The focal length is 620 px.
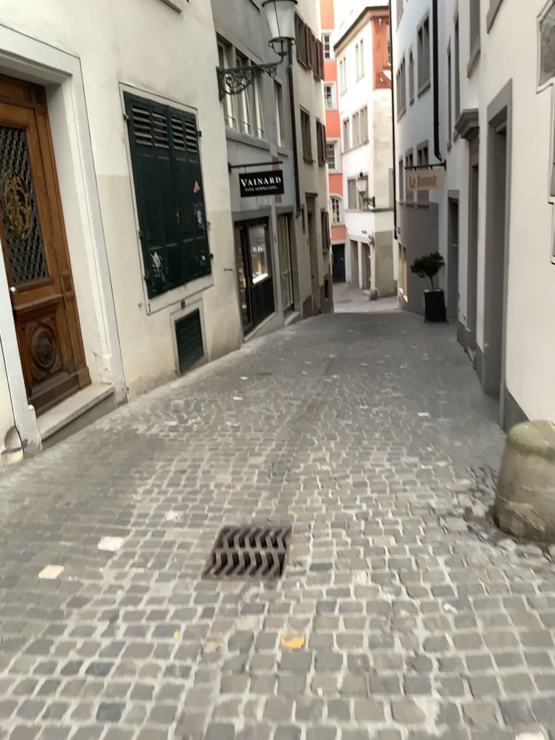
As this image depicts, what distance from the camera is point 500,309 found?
13.9 ft

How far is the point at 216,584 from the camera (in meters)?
2.75

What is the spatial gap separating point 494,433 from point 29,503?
3.07 m

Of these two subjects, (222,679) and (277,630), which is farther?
(277,630)

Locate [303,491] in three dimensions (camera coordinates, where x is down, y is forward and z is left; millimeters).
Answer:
(722, 3629, -145)

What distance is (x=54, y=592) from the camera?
107 inches

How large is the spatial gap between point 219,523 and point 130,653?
3.52ft

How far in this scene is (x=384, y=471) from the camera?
3.81 m

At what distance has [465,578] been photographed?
8.43ft

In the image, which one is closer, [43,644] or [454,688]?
[454,688]

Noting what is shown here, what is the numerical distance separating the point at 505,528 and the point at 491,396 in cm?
220

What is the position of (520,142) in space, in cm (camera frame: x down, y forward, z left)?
(-128, 352, -137)

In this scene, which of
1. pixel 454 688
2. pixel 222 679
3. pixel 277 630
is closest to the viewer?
pixel 454 688

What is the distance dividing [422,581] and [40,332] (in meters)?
3.65

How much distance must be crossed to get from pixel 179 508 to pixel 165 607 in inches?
37.6

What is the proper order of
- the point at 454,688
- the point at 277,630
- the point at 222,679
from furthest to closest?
the point at 277,630
the point at 222,679
the point at 454,688

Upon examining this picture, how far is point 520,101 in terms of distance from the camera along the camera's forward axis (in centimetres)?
344

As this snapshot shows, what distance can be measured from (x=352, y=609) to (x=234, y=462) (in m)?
1.85

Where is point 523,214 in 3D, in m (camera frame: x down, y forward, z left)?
(-0.91, 3.67, -1.44)

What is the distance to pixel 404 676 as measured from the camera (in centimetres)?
207

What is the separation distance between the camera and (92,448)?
15.1 ft

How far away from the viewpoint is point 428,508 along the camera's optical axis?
3.23 metres
